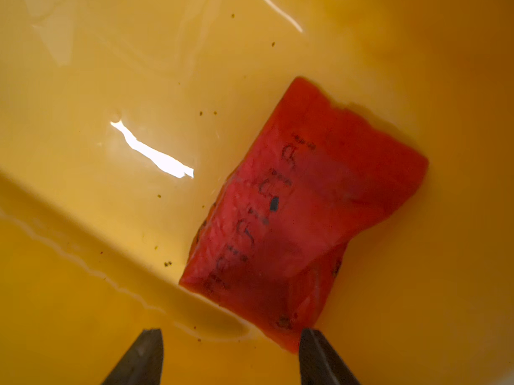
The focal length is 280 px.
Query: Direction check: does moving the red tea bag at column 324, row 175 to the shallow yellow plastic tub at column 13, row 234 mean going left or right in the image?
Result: left
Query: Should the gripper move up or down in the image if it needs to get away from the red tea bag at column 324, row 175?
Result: down
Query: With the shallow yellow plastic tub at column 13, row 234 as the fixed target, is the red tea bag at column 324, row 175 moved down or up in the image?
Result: down
